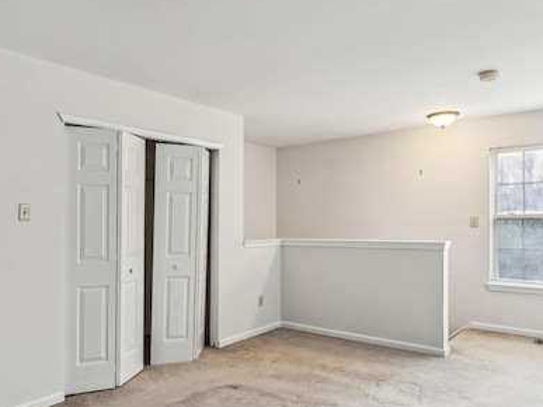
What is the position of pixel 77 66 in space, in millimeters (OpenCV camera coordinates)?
(-1372, -968, 3175)

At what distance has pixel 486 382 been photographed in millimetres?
3339

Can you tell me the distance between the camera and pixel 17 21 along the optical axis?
97.3 inches

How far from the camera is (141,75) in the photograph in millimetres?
3364

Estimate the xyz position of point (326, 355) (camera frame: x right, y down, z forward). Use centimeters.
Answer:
(50, 140, 404)

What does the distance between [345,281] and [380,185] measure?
1.52 metres

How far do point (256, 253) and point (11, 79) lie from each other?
282cm

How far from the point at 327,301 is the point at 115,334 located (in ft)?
7.55

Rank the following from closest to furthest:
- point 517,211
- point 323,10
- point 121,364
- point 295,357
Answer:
1. point 323,10
2. point 121,364
3. point 295,357
4. point 517,211

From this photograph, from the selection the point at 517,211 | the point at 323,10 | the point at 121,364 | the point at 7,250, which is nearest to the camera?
the point at 323,10

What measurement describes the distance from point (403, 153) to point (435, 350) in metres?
2.41

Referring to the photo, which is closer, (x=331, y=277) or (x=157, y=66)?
(x=157, y=66)

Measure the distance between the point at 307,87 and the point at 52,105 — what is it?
193 centimetres

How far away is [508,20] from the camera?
96.0 inches

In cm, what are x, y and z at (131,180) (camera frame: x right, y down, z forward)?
(-111, -18, 353)

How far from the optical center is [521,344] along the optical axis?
4.29m

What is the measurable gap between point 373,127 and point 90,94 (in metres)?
3.20

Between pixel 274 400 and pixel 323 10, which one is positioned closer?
pixel 323 10

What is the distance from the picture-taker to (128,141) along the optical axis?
3.49 metres

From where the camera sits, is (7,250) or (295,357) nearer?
(7,250)

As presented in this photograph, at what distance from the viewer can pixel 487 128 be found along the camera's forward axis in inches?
191

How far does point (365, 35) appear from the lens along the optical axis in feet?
8.74

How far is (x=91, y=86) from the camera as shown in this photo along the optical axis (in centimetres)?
333
